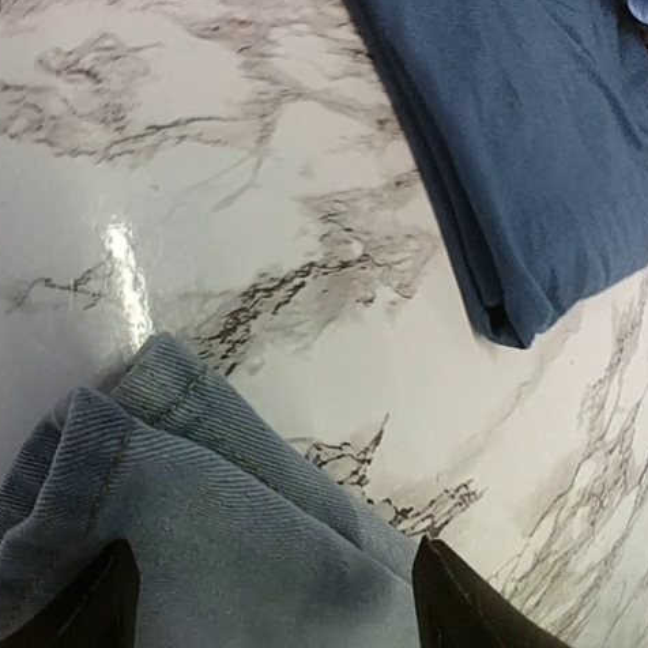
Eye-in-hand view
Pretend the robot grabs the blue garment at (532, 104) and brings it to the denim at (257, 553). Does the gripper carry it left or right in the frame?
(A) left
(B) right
A
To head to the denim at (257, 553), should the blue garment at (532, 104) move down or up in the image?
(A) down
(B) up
A
